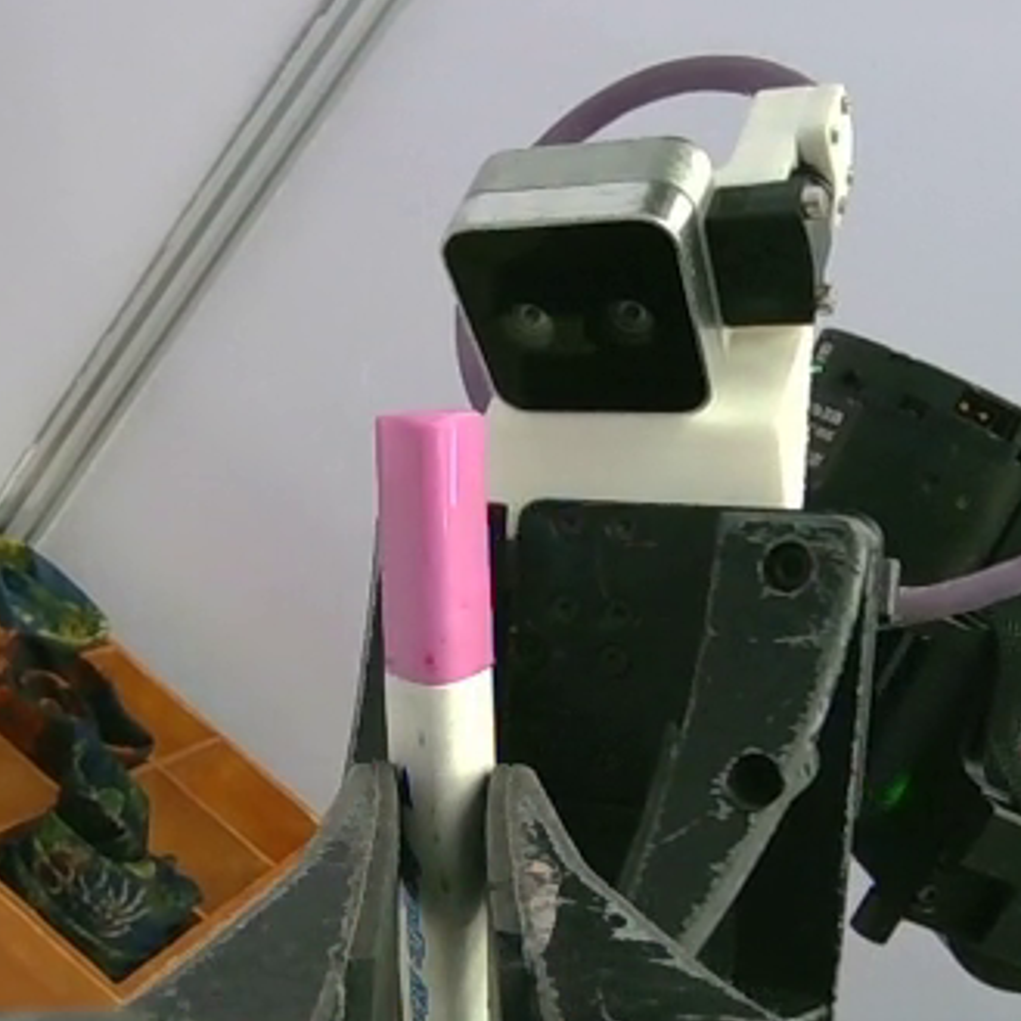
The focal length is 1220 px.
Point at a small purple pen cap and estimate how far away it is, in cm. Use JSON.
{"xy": [436, 600], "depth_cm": 13.4}
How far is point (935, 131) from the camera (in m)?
0.719
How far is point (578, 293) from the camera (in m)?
0.197
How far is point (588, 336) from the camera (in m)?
0.203
